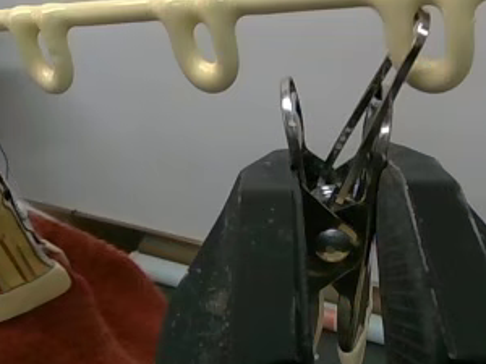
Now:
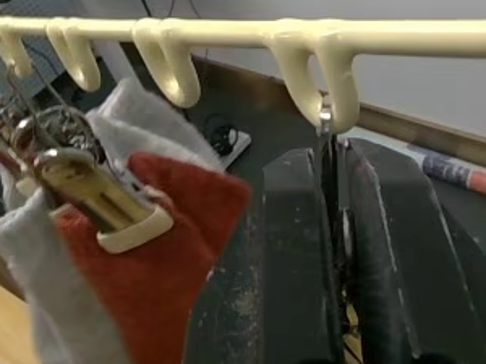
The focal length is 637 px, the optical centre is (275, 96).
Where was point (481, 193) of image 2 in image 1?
hidden
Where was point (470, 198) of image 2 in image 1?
hidden
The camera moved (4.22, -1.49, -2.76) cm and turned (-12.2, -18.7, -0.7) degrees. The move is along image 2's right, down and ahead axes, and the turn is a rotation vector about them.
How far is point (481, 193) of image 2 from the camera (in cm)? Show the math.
In image 1: hidden, so can't triangulate
Depth ≈ 116.8 cm
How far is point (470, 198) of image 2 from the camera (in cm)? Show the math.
In image 1: hidden, so can't triangulate
Depth ≈ 117.5 cm
